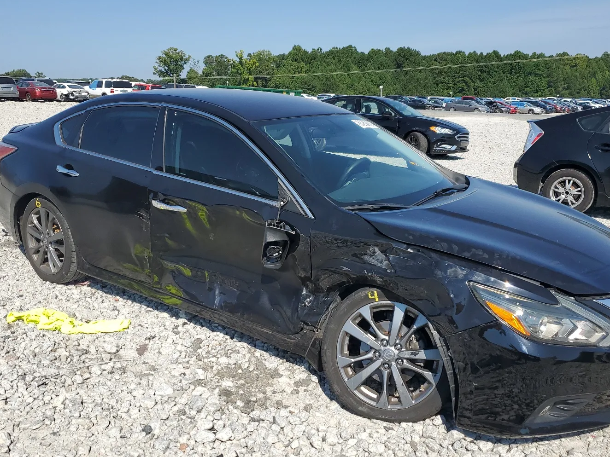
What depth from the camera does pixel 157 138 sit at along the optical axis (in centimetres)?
398

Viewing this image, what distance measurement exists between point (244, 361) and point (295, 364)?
1.07 ft

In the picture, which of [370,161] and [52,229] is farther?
[52,229]

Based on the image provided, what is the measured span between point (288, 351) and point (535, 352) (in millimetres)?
1553

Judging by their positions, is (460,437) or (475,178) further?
(475,178)

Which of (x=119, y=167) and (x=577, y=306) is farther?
(x=119, y=167)

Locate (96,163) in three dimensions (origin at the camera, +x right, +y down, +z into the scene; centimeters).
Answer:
(-149, -46, 424)

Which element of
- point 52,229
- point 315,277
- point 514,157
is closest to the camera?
point 315,277

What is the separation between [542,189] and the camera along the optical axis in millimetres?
7916

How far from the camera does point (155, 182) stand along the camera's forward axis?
12.6 feet

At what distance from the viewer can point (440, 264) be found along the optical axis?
2807mm

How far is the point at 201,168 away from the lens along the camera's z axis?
3.70 metres

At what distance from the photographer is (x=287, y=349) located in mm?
3370

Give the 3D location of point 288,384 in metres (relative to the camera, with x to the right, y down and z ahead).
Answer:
(-0.10, 0.93, 3.48)

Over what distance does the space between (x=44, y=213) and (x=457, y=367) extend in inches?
137

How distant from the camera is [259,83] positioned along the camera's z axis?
79.8 meters

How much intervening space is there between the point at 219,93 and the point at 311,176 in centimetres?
133

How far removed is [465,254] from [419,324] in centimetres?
41

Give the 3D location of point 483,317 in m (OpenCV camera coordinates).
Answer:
(0.82, 0.41, 2.67)

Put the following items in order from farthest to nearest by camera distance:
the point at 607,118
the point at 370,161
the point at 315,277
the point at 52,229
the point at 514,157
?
the point at 514,157
the point at 607,118
the point at 52,229
the point at 370,161
the point at 315,277

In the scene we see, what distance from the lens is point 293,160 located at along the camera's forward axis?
3.44m

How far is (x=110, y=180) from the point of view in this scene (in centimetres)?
410

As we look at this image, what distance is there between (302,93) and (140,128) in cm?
4590
